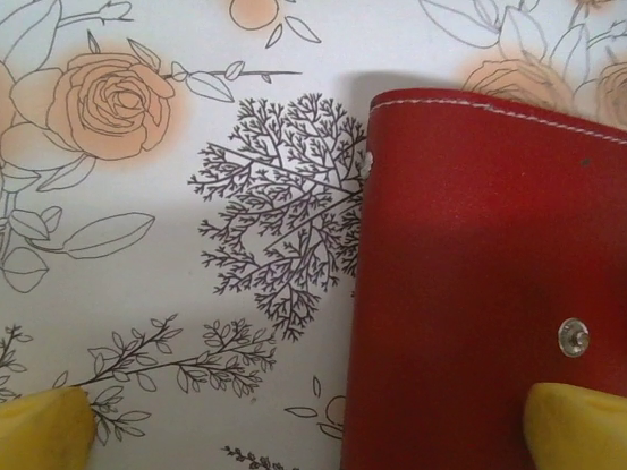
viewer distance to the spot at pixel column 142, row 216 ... 100mm
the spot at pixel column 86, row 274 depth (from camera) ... 96mm
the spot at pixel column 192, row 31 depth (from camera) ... 107mm
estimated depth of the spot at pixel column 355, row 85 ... 116mm
